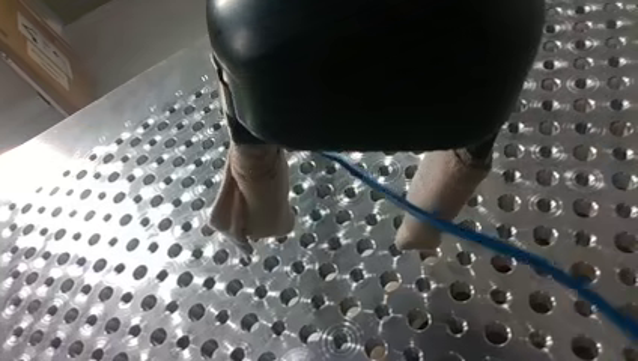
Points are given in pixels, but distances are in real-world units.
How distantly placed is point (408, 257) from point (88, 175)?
0.21m

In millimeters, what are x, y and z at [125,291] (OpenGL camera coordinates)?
(-99, -48, -229)

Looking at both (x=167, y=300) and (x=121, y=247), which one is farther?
(x=121, y=247)

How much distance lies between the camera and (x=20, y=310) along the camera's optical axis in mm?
241

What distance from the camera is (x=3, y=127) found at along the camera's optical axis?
1.33 metres

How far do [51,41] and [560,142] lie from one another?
1842 millimetres

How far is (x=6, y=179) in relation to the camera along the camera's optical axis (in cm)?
31.6

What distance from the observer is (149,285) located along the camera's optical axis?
227 millimetres

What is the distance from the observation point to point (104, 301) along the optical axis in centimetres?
22.9

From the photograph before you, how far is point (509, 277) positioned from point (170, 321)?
14.8 cm

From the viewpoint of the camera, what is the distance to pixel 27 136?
138.6 centimetres

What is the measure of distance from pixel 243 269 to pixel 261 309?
24 millimetres

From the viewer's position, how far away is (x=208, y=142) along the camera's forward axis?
277 millimetres

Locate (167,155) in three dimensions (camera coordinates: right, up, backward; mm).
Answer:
(-95, 24, -279)

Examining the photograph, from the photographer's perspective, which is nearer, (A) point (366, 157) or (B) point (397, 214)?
(B) point (397, 214)

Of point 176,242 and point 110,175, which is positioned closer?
point 176,242

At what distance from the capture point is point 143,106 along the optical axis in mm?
318
